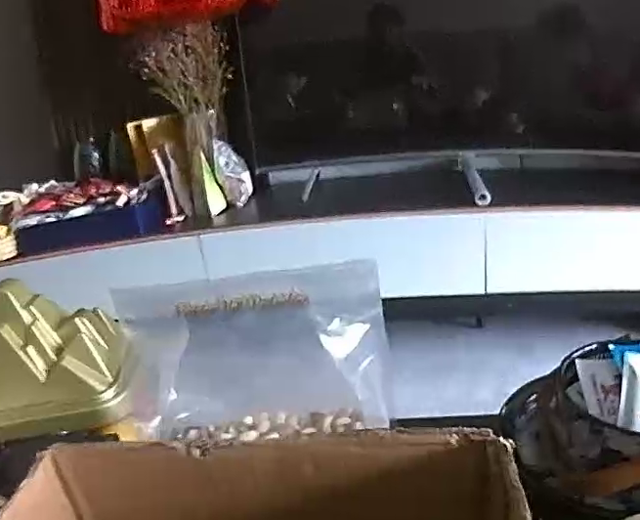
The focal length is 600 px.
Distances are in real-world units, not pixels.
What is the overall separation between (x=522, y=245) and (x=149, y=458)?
1144 millimetres

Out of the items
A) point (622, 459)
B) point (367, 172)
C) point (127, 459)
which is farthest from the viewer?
point (367, 172)

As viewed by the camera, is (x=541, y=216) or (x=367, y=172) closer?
(x=541, y=216)

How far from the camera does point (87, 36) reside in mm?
1597

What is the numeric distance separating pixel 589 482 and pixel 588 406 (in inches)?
2.28

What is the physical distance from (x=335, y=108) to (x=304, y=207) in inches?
11.96

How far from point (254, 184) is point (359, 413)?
4.014 ft

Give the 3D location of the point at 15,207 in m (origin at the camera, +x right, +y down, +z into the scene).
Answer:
(-0.809, -0.182, 1.470)

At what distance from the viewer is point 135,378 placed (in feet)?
1.482

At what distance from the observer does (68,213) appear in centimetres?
141.1

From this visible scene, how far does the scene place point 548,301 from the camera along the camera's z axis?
1326mm

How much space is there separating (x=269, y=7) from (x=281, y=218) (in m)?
0.567

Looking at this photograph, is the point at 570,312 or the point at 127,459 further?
the point at 570,312

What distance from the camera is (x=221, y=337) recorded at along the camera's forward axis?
0.435 meters

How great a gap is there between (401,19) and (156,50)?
1.954ft

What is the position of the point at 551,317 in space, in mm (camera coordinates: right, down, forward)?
(598, 133, 1481)

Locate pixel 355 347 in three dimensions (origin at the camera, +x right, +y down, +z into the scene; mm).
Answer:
(25, 63, 432)

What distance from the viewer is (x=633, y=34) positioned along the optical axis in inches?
52.84

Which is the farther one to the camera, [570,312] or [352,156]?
[352,156]

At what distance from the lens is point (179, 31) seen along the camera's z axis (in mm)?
1402

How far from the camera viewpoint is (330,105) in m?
1.528

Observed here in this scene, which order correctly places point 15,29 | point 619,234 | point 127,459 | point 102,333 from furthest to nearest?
point 15,29 > point 619,234 > point 102,333 > point 127,459

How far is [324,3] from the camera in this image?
143.0 cm
